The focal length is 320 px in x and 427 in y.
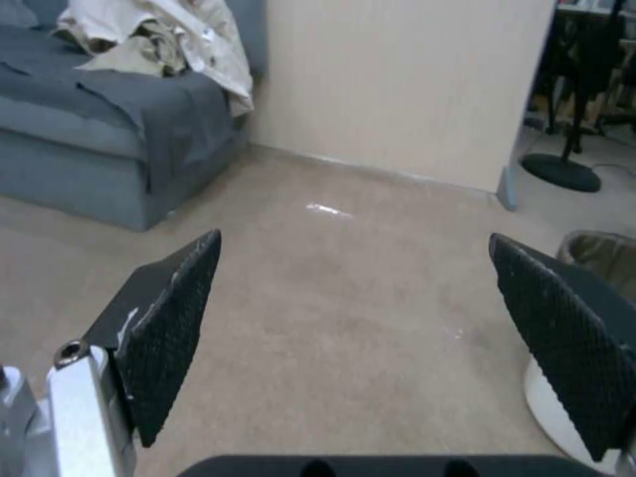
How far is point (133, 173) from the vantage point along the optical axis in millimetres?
848

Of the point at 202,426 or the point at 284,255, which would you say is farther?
the point at 284,255

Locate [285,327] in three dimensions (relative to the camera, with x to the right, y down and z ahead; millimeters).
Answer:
(-68, 137, 690)

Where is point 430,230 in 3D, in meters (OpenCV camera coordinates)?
(0.393, -0.028, 1.123)

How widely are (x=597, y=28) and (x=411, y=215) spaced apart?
172.1cm

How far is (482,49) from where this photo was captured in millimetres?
1282

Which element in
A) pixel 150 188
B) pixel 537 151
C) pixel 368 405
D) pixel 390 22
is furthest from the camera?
pixel 537 151

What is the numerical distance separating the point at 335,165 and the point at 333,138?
0.101 metres

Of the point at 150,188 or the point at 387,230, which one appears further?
the point at 387,230

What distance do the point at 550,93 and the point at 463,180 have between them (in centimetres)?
166.5

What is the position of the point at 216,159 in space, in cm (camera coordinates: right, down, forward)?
(-38.1, -23.1, 122.3)

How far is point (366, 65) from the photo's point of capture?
136.1 cm

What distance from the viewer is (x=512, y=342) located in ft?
2.520

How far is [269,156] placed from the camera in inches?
57.17

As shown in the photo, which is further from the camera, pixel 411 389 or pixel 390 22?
pixel 390 22

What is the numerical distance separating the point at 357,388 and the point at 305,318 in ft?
0.570

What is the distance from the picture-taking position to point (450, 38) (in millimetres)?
1283

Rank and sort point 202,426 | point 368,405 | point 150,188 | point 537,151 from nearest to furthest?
point 202,426, point 368,405, point 150,188, point 537,151

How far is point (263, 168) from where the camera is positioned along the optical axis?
1337mm

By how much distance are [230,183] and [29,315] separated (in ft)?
2.183

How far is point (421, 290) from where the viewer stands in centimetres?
86.9

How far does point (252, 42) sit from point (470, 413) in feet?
3.979

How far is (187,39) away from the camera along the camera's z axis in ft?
3.501
